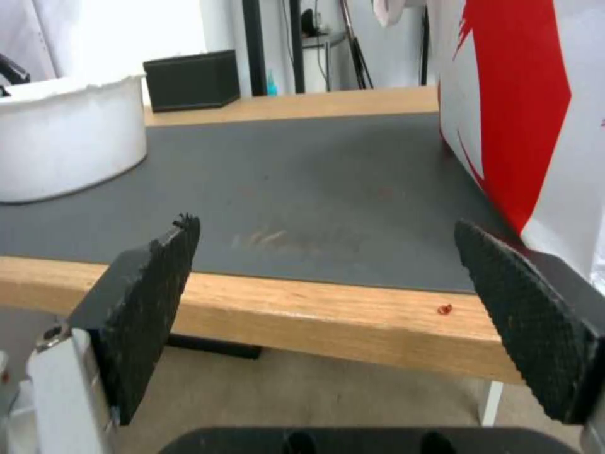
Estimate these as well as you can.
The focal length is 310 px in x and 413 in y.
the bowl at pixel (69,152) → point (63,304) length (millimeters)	173
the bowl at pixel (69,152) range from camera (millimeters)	359
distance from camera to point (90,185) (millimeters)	384
